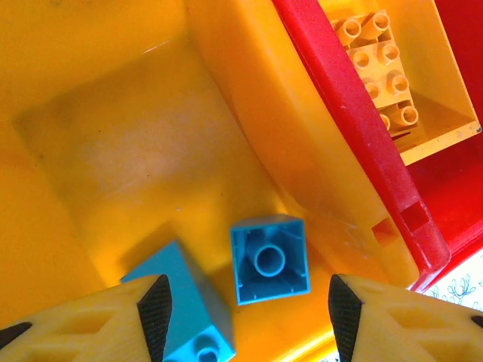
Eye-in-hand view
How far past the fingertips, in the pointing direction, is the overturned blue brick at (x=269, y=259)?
About 3.4cm.
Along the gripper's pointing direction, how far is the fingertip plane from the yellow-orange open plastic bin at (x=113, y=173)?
Roughly 6.3cm ahead of the tips.
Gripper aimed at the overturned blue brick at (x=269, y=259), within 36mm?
yes
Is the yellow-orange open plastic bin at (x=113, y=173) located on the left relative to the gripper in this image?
yes
